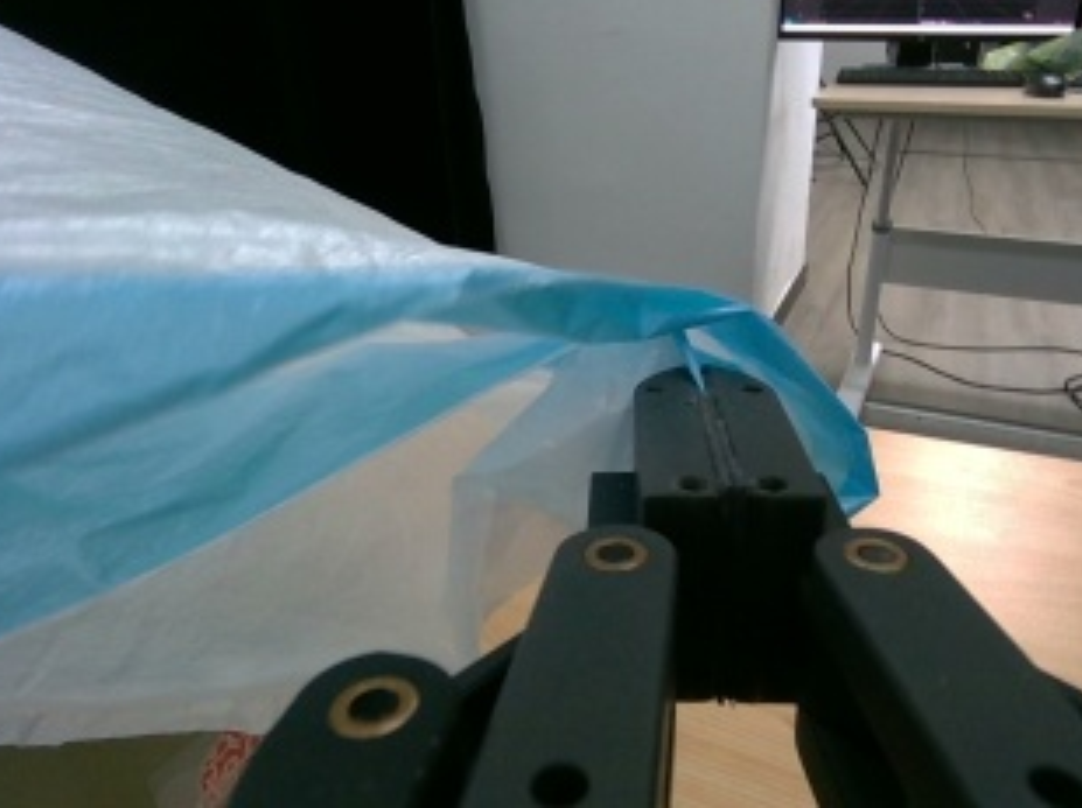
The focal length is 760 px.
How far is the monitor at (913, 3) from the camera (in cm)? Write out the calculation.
True size ≈ 58.7 cm
Edge pixels: (782, 3), (1080, 3)
Apparent size = 1080 − 782 = 298 px
Depth = focal length × true size ÷ apparent size = 760 × 58.7 ÷ 298 = 149.7 cm
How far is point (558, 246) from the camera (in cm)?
197.4
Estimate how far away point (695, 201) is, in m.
1.825
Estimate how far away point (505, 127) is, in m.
1.881
